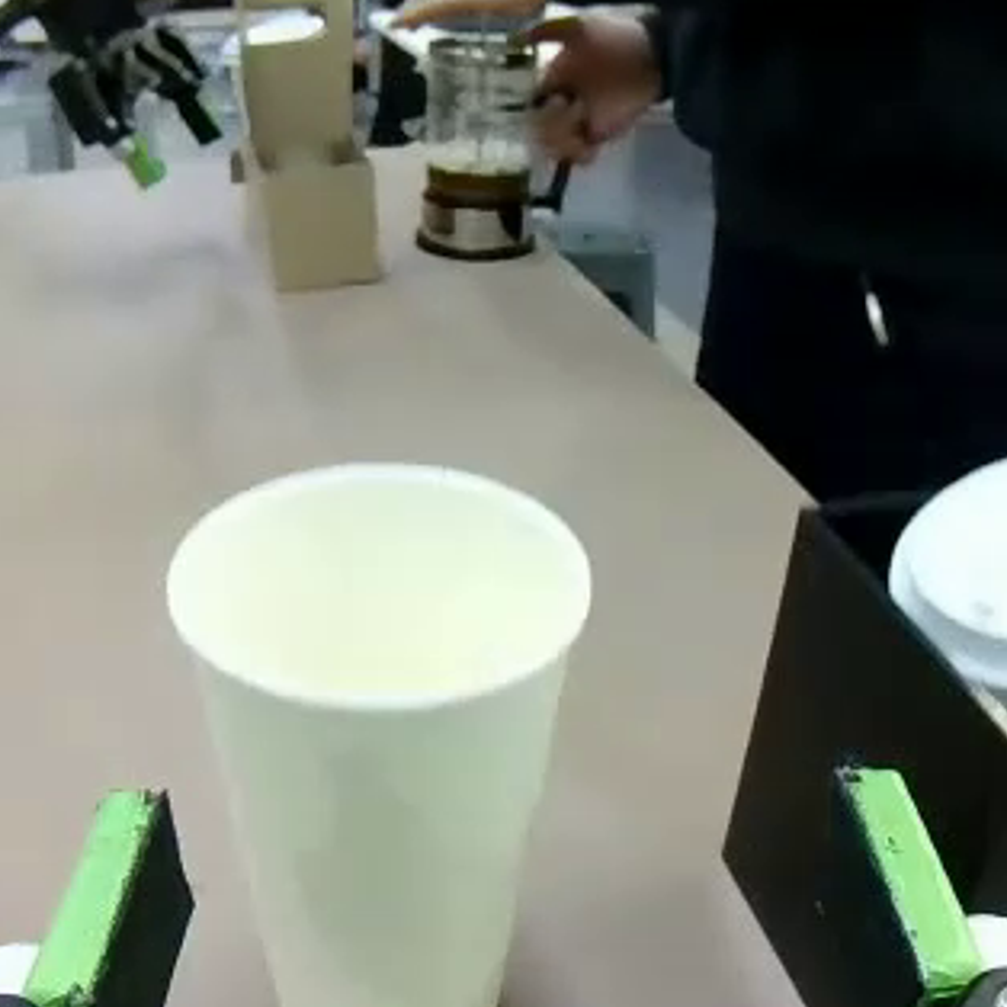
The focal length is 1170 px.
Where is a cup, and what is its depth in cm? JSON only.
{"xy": [380, 617], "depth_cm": 28.4}
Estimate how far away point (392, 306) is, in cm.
82.3
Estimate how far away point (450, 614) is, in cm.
28.3
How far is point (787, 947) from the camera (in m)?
0.339
